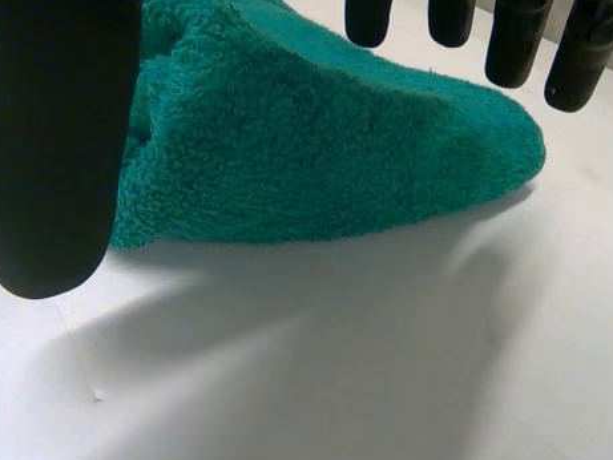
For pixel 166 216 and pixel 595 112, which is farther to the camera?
pixel 595 112

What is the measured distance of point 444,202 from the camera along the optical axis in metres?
0.207

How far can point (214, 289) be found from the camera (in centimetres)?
15.4

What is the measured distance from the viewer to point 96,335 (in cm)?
13.4

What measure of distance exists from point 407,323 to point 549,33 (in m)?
0.557

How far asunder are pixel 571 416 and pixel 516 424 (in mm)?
20

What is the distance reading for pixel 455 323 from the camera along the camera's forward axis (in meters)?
0.166

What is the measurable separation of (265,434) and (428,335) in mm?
62

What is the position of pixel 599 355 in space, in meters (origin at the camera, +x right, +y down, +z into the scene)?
(0.099, 0.043, 0.170)

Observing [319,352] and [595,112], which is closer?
[319,352]

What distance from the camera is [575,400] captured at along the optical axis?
15.1 centimetres

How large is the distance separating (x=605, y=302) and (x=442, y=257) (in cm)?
6.8

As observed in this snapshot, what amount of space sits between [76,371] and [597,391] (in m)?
0.148

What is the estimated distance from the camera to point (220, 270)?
6.27 inches

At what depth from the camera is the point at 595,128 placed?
35.7 cm

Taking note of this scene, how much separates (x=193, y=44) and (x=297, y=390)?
0.300 feet

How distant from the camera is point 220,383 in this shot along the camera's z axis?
0.428ft

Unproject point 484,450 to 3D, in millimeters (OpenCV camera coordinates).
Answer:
(46, 57, 131)

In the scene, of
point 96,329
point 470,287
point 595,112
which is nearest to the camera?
point 96,329

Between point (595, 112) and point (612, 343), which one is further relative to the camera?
point (595, 112)

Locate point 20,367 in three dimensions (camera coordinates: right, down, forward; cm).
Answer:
(-6.5, 3.1, 12.3)

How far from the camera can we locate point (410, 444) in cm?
12.8

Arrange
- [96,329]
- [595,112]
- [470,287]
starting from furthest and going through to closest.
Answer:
1. [595,112]
2. [470,287]
3. [96,329]
